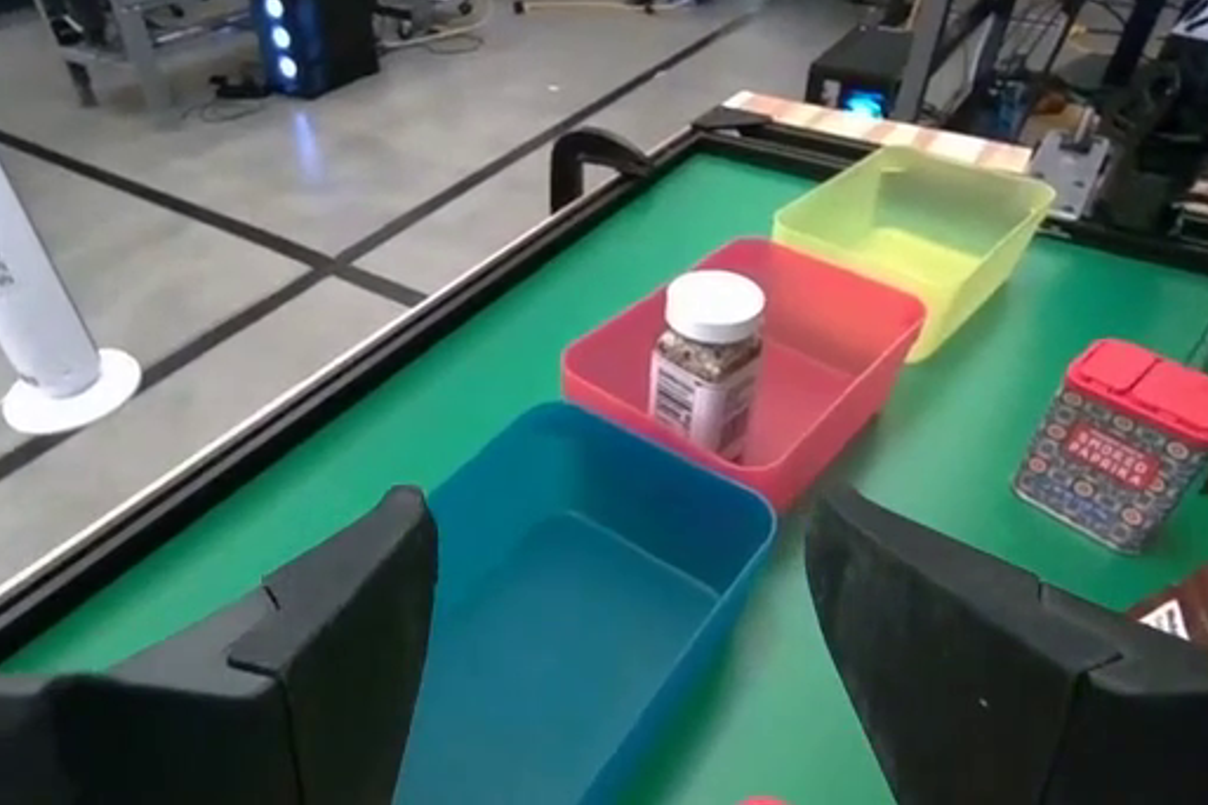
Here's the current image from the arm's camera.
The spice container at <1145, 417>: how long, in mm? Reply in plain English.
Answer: around 97 millimeters
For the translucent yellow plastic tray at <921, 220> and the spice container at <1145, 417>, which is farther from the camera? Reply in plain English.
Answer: The translucent yellow plastic tray is further away.
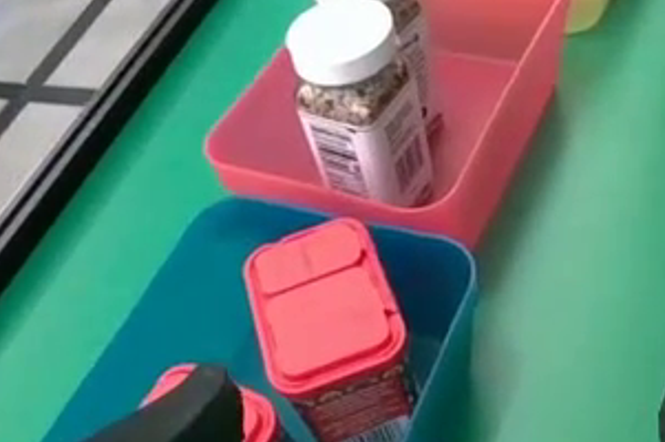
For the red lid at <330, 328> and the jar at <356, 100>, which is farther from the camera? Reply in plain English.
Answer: The jar is further away.
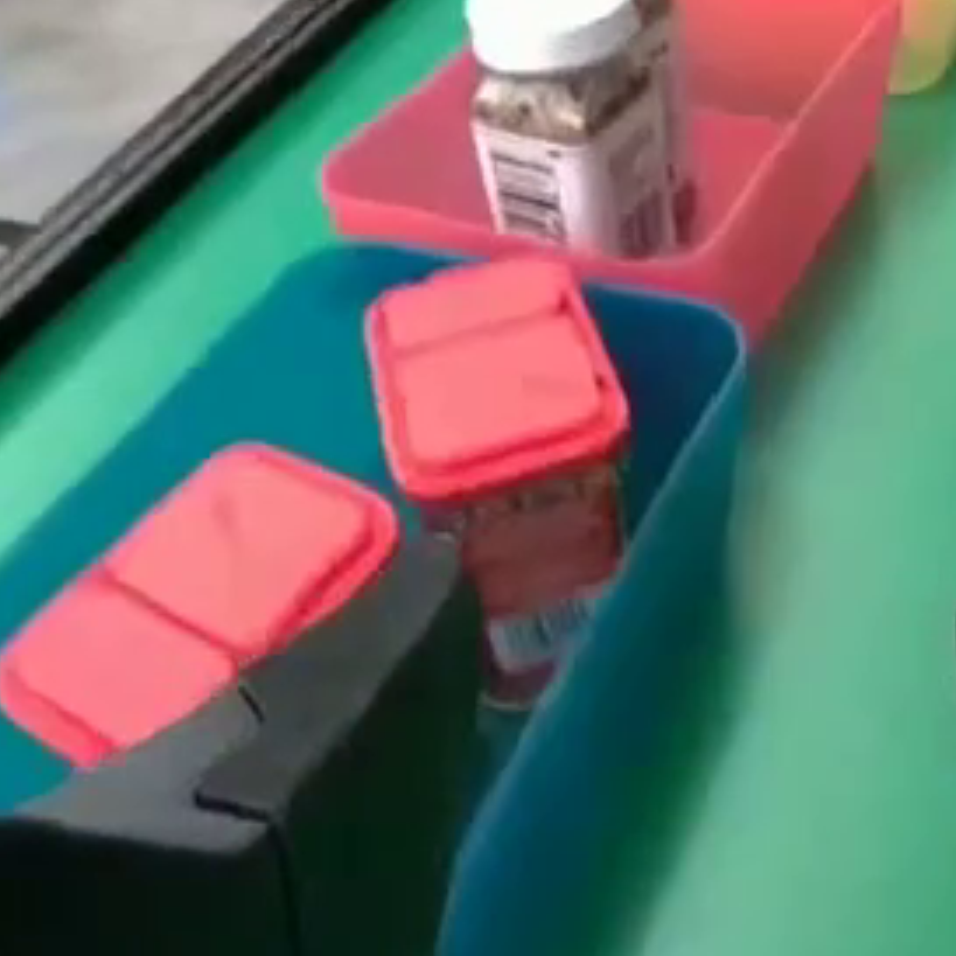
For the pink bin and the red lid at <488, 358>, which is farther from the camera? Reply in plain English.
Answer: The pink bin is further away.
